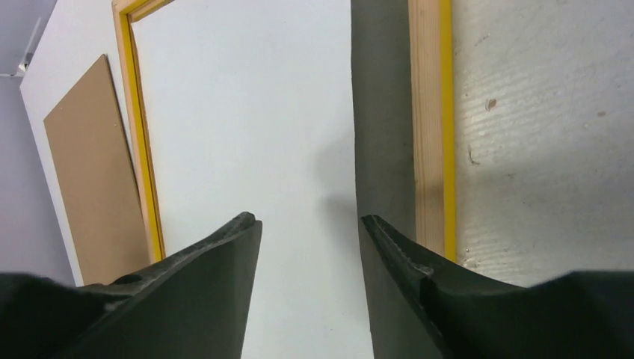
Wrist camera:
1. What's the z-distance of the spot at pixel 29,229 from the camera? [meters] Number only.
0.644
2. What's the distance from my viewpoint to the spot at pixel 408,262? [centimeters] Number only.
8.6
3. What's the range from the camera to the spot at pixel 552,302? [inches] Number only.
1.3
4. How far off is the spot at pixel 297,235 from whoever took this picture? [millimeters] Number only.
254
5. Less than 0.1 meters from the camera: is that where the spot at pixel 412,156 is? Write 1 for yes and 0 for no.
0
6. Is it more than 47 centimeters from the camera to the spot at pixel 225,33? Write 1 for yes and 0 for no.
0
